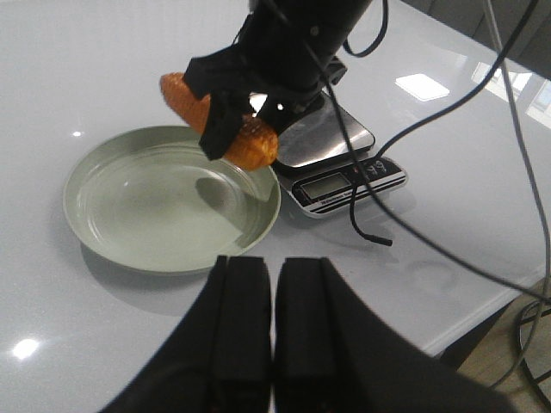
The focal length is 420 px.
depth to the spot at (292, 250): 40 cm
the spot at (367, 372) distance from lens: 7 cm
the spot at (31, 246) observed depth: 36 cm
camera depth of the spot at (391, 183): 46 cm
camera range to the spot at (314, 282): 10 cm
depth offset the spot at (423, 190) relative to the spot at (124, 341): 18 cm
